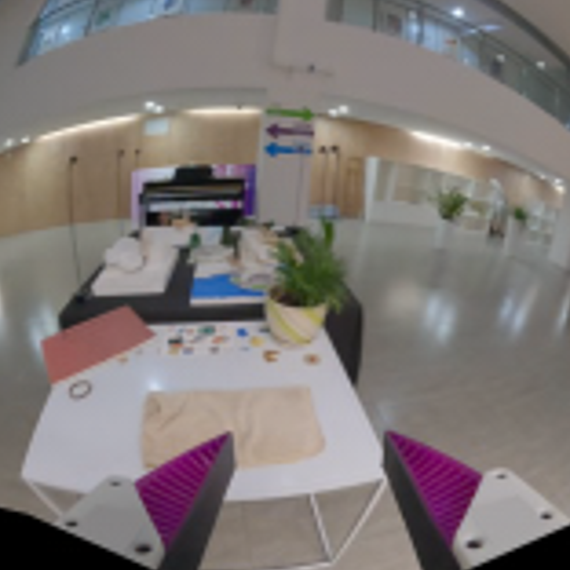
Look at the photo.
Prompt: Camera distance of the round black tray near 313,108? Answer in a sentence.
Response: I don't see the round black tray anywhere in the frame.

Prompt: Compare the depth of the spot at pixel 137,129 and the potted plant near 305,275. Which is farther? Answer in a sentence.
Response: The spot at pixel 137,129 is further.

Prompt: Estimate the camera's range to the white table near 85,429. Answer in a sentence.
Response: Its depth is about 0.56 meters.

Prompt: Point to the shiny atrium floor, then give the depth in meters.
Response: 487,348, 2.38 meters

